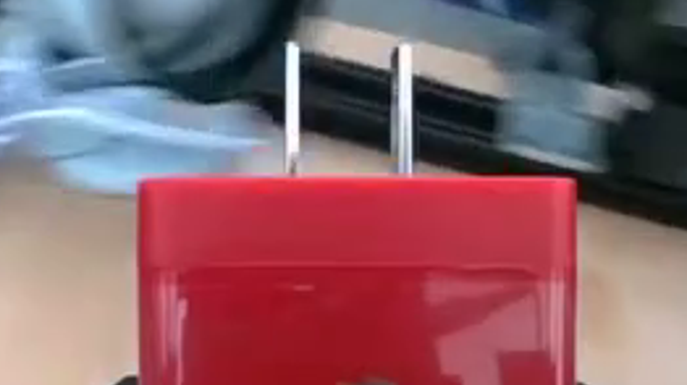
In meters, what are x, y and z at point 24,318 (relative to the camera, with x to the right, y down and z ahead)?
(-0.136, 0.053, 0.347)

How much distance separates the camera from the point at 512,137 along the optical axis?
0.514 meters

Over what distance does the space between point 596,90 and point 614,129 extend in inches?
2.65

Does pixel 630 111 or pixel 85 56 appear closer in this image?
pixel 85 56

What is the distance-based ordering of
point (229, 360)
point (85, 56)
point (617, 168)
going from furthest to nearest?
point (617, 168) > point (85, 56) > point (229, 360)

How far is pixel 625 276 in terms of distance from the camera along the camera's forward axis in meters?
0.453

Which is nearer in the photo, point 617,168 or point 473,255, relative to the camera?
point 473,255

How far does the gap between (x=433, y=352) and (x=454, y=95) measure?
0.481 meters

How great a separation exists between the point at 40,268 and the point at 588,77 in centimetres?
38.3

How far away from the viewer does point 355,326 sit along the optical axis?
0.270 ft

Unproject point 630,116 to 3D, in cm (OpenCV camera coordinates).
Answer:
(15.9, -4.2, 49.9)

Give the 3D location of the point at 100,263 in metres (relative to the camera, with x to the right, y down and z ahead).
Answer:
(-0.113, 0.033, 0.385)

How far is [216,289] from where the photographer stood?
0.082m

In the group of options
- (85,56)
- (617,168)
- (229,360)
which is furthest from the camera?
(617,168)

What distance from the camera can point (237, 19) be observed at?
1.302 feet

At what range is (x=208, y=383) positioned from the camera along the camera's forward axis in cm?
8.1

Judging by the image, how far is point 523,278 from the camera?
3.37 inches

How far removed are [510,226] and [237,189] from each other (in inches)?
1.07

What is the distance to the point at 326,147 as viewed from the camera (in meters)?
0.508

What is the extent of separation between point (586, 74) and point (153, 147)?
0.304m

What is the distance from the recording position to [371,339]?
0.082 meters

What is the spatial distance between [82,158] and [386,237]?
1.231 feet
